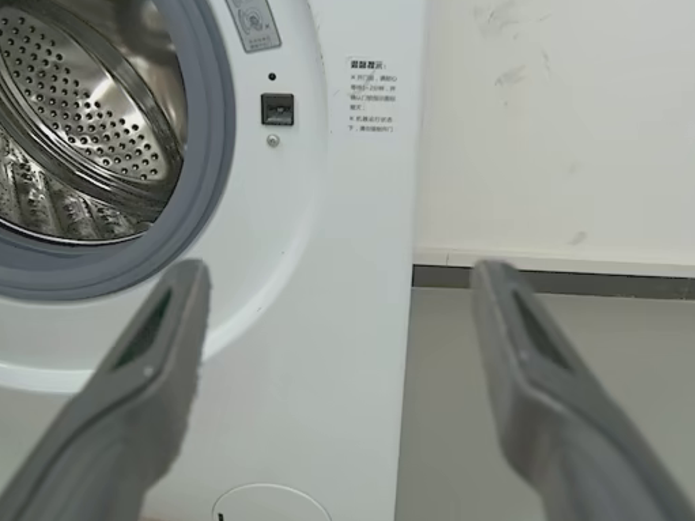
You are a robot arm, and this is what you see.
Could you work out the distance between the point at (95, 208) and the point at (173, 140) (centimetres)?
13.3 cm
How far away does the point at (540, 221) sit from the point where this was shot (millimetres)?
1101 mm
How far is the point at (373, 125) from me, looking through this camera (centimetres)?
43.6 cm
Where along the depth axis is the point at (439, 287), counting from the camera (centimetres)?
117.4 cm
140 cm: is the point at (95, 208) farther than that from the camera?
No
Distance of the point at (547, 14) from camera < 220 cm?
Yes
